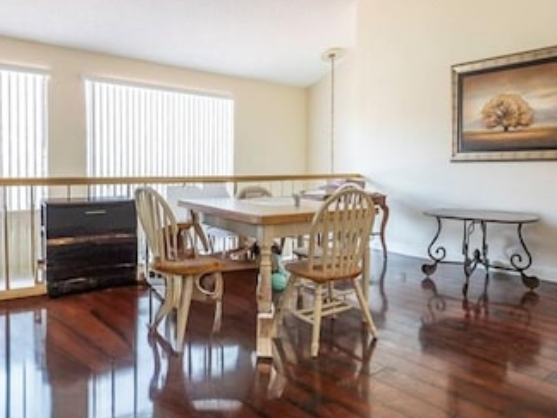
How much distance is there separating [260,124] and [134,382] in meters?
5.89

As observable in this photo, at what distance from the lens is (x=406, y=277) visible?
164 inches

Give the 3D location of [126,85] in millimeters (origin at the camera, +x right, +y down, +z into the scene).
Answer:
(-1994, -1707, 6494)

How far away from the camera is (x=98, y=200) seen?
4.25 meters

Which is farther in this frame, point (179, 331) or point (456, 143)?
point (456, 143)

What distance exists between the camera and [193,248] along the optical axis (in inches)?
125

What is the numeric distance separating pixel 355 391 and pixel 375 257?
3.21 meters

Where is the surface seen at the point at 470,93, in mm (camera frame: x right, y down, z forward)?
(1962, -1173, 4314)

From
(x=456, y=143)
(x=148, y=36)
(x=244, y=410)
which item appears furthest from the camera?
(x=148, y=36)

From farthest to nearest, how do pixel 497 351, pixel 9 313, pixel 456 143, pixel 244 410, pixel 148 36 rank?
1. pixel 148 36
2. pixel 456 143
3. pixel 9 313
4. pixel 497 351
5. pixel 244 410

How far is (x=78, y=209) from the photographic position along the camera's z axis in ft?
13.5

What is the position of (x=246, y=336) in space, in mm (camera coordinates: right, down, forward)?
(-162, 764, 2902)

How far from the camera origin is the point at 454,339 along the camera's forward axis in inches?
104

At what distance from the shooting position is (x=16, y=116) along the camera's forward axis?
228 inches

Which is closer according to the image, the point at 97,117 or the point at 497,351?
the point at 497,351

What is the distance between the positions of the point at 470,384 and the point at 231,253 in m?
1.80

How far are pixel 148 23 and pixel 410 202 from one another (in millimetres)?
3686

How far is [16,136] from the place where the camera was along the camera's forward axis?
5.81 m

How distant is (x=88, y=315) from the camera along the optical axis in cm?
349

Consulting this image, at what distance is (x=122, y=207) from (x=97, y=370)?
2.02 m

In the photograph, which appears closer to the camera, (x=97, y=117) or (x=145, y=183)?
(x=145, y=183)

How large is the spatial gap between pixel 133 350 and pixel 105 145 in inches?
167

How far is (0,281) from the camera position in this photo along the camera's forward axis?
16.9 ft
